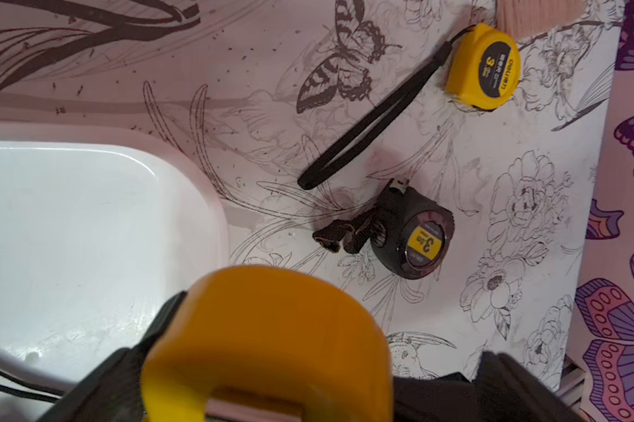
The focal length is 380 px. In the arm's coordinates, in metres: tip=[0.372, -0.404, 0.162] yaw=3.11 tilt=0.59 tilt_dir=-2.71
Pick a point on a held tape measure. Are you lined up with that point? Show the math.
Held tape measure: at (266, 353)
Spot straight below the gripper: (189, 204)
Error right in the image ≈ -0.018 m, ignoring height (the point only appears right of the landing spot because of the viewpoint)
Error up in the image ≈ 0.019 m, ignoring height (the point only appears below the landing spot because of the viewpoint)
Image right, in the arm's axes = (cos(yaw), sin(yaw)) = (cos(3.11), sin(3.11)) = (-1.000, 0.032)
Image up, in the arm's axes = (-sin(yaw), cos(yaw)) = (-0.032, -1.000)
Move = error right × image right + error up × image up = -0.018 × (-1.000, 0.032) + 0.019 × (-0.032, -1.000) = (0.017, -0.020) m
Target = tip + move = (0.372, -0.404) + (0.017, -0.020) = (0.389, -0.424) m
Distance to move = √(0.017² + (-0.020)²) = 0.026 m
Lined up (within 0.02 m)? 0.026 ≥ 0.02, so no
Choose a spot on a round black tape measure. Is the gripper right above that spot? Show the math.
Round black tape measure: at (415, 236)
Spot straight below the gripper: (189, 204)
Error right in the image ≈ 0.141 m
Error up in the image ≈ -0.035 m
Image right, in the arm's axes = (cos(yaw), sin(yaw)) = (cos(3.11), sin(3.11)) = (-1.000, 0.032)
Image up, in the arm's axes = (-sin(yaw), cos(yaw)) = (-0.032, -1.000)
Move = error right × image right + error up × image up = 0.141 × (-1.000, 0.032) + (-0.035) × (-0.032, -1.000) = (-0.140, 0.040) m
Target = tip + move = (0.372, -0.404) + (-0.140, 0.040) = (0.232, -0.364) m
Distance to move = √((-0.140)² + 0.040²) = 0.146 m
Lined up (within 0.02 m)? 0.146 ≥ 0.02, so no
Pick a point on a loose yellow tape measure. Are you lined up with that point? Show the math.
Loose yellow tape measure: at (485, 65)
Spot straight below the gripper: (189, 204)
Error right in the image ≈ 0.209 m
Error up in the image ≈ 0.074 m
Image right, in the arm's axes = (cos(yaw), sin(yaw)) = (cos(3.11), sin(3.11)) = (-1.000, 0.032)
Image up, in the arm's axes = (-sin(yaw), cos(yaw)) = (-0.032, -1.000)
Move = error right × image right + error up × image up = 0.209 × (-1.000, 0.032) + 0.074 × (-0.032, -1.000) = (-0.211, -0.067) m
Target = tip + move = (0.372, -0.404) + (-0.211, -0.067) = (0.161, -0.471) m
Distance to move = √((-0.211)² + (-0.067)²) = 0.221 m
Lined up (within 0.02 m)? 0.221 ≥ 0.02, so no
